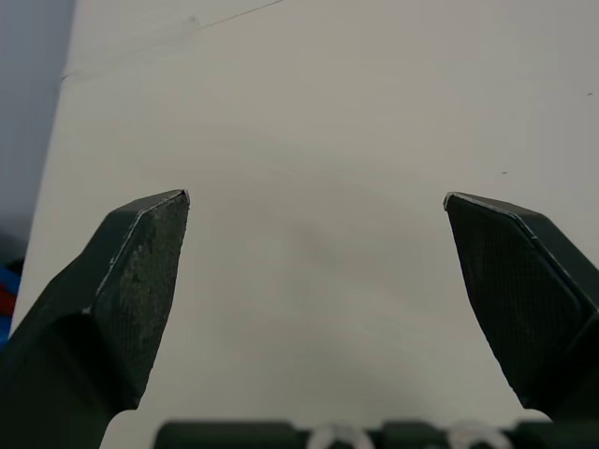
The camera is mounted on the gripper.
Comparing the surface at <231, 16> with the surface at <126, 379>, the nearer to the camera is the surface at <126, 379>.
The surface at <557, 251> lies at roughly 6.4 cm from the camera.
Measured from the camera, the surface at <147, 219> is 7.2 cm away.
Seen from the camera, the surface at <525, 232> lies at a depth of 6.8 cm.
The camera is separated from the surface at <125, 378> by 6.3 cm.
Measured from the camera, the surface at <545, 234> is 6.7 cm away.
